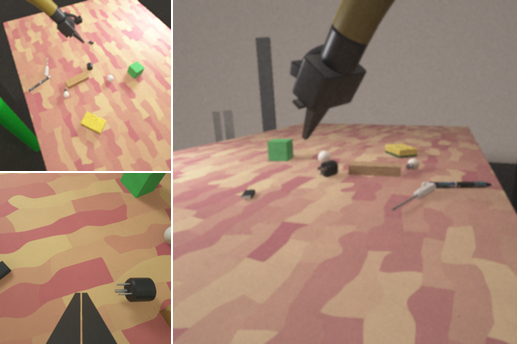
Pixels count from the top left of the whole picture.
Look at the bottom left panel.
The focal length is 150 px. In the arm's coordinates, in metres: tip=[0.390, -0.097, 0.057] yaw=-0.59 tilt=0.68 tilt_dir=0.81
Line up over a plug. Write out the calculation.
Plug: pixel (138, 290)
Spot straight below the gripper: (71, 309)
Error right in the image ≈ 0.081 m
Error up in the image ≈ 0.021 m
Image right, in the arm's axes = (cos(yaw), sin(yaw)) = (cos(-0.59), sin(-0.59)) = (0.831, -0.556)
Image up, in the arm's axes = (-sin(yaw), cos(yaw)) = (0.556, 0.831)
Move = error right × image right + error up × image up = 0.081 × (0.831, -0.556) + 0.021 × (0.556, 0.831) = (0.079, -0.028) m
Target = tip + move = (0.390, -0.097) + (0.079, -0.028) = (0.469, -0.125) m
Length of the move = √(0.079² + (-0.028)²) = 0.084 m
Lined up already (within 0.02 m)? 0.084 ≥ 0.02, so no
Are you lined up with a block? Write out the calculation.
Block: pixel (141, 182)
Spot straight below the gripper: (71, 309)
Error right in the image ≈ 0.124 m
Error up in the image ≈ 0.221 m
Image right, in the arm's axes = (cos(yaw), sin(yaw)) = (cos(-0.59), sin(-0.59)) = (0.831, -0.556)
Image up, in the arm's axes = (-sin(yaw), cos(yaw)) = (0.556, 0.831)
Move = error right × image right + error up × image up = 0.124 × (0.831, -0.556) + 0.221 × (0.556, 0.831) = (0.226, 0.115) m
Target = tip + move = (0.390, -0.097) + (0.226, 0.115) = (0.616, 0.018) m
Length of the move = √(0.226² + 0.115²) = 0.254 m
Lined up (within 0.02 m)? 0.254 ≥ 0.02, so no
